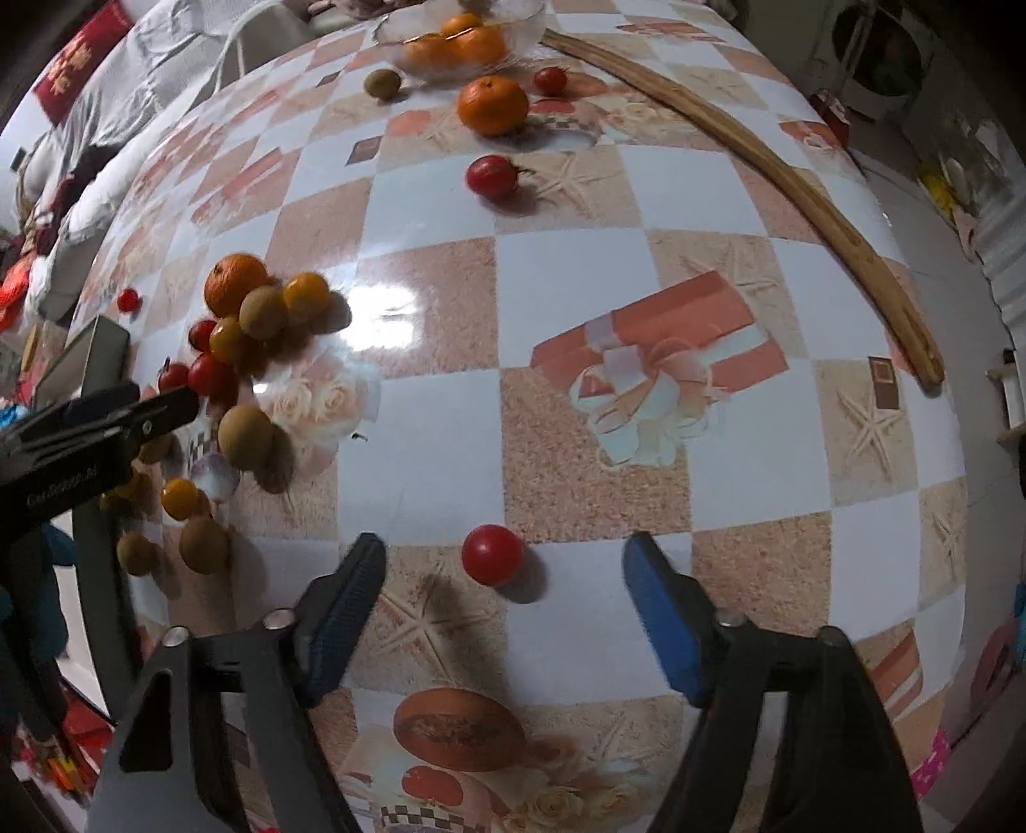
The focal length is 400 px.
In standard image coordinates, where y grows downward, which of the red cherry tomato at <493, 175> or the red fruit at <493, 553> has the smaller y value?
the red cherry tomato
Trimming the picture strip by strip from its bottom, does the red cherry tomato at <493, 175> survive longer than the red fruit at <493, 553>?
yes
